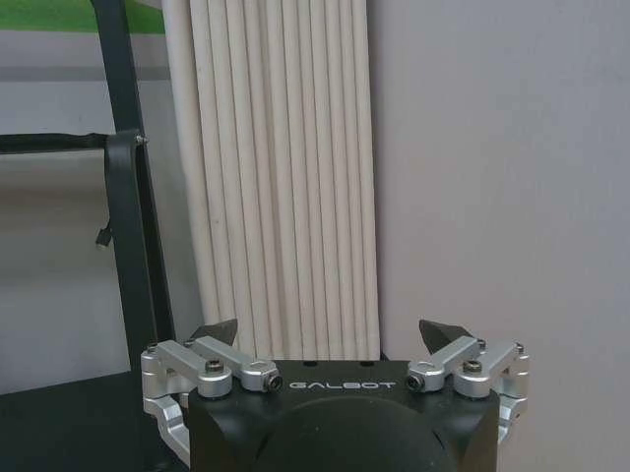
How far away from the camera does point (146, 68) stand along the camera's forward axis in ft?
2.476

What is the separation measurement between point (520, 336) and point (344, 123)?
478mm

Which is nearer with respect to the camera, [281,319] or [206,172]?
[206,172]

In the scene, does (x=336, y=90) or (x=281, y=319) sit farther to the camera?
(x=281, y=319)

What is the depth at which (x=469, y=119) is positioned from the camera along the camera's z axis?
549mm

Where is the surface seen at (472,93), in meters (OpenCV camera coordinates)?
(0.228, -0.206, 0.534)

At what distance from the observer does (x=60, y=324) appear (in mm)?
826

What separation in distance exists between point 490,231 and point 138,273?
0.509 meters

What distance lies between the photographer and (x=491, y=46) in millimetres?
492

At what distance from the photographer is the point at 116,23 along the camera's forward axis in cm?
60.1

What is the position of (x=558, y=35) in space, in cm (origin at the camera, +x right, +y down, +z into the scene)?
(26.5, -21.9, 40.6)

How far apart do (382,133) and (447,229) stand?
0.263m

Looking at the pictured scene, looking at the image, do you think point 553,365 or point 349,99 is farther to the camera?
point 349,99

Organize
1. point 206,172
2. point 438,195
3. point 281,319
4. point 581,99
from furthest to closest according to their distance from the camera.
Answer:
point 281,319, point 206,172, point 438,195, point 581,99

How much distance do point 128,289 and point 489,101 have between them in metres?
0.568

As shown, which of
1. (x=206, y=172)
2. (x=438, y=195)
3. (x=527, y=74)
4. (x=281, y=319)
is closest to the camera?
(x=527, y=74)

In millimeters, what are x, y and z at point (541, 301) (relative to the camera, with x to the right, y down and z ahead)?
(286, 75, 472)

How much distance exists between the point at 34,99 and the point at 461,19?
754 millimetres

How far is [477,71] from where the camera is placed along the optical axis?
51.9 centimetres

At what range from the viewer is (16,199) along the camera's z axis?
747 mm

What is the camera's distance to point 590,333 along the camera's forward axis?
418mm

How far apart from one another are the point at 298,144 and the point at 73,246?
515mm

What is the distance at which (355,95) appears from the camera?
0.743 meters
